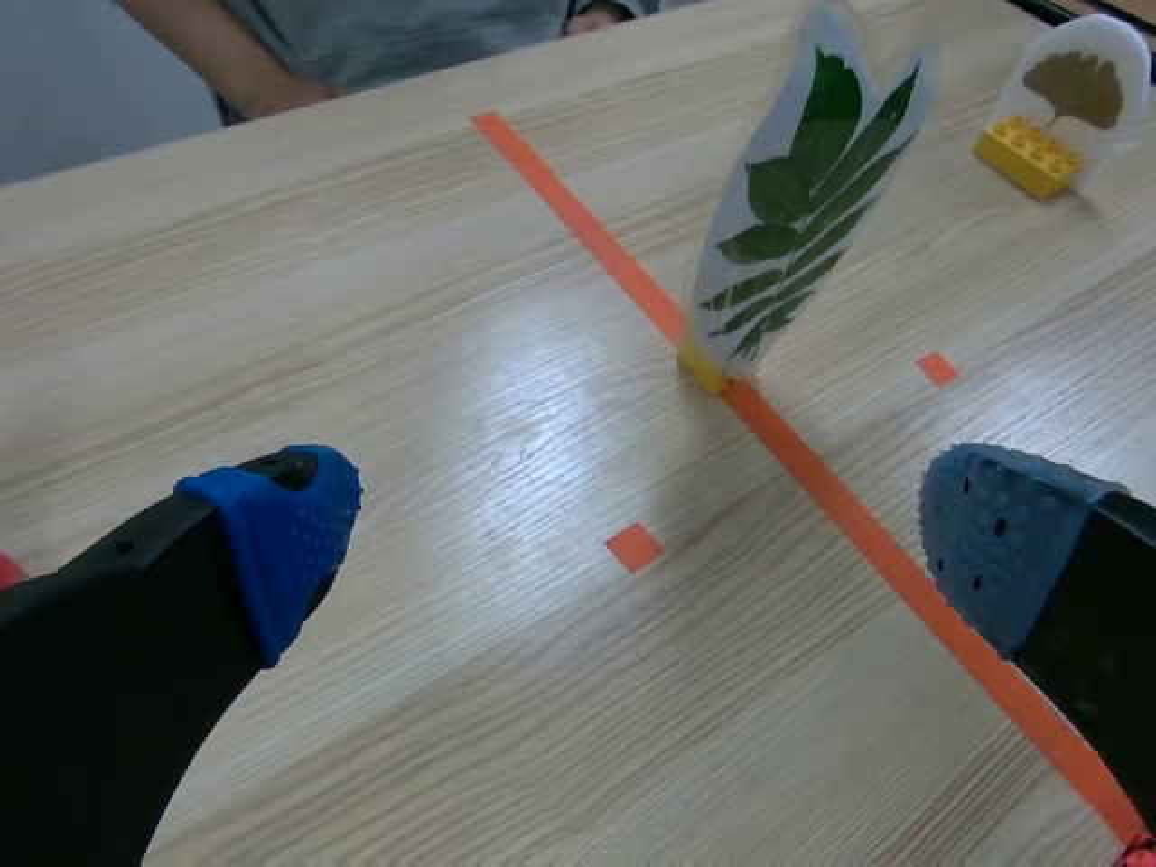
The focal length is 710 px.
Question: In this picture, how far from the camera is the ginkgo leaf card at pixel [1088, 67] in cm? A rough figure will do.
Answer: 45 cm

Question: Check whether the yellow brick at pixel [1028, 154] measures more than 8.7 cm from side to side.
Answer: no

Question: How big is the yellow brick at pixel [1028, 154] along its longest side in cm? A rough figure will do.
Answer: 7 cm

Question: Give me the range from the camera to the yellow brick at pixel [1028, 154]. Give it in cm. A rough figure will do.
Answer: 48 cm

